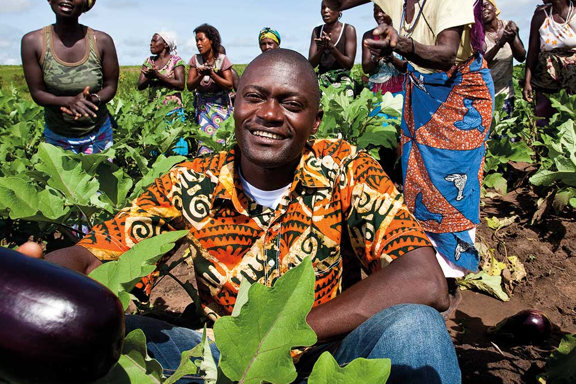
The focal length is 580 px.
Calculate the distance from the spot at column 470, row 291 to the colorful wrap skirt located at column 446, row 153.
2.7 ft

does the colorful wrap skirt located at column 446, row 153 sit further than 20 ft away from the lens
no

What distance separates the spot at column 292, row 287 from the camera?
3.5 ft

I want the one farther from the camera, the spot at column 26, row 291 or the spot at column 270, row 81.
the spot at column 270, row 81

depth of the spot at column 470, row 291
9.2 ft

